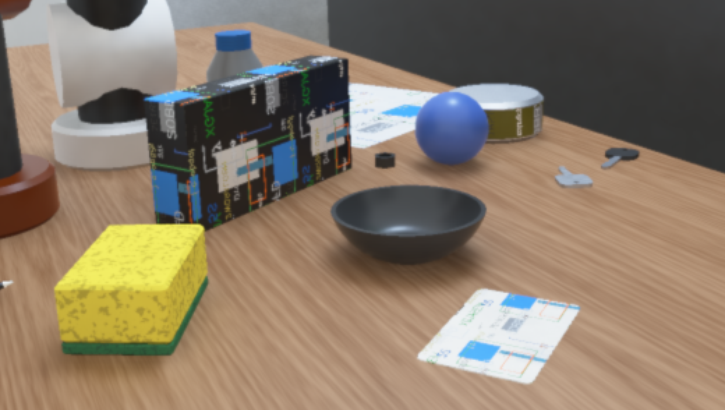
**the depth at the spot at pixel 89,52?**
71.6 centimeters.

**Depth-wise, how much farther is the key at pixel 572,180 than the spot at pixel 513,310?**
19.4 centimeters.

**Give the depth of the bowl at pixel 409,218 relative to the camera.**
58.9 centimeters.

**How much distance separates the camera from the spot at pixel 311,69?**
66.6 centimeters.

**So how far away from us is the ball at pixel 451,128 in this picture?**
69.7 centimeters.

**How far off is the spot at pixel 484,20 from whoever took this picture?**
120.4 centimeters.

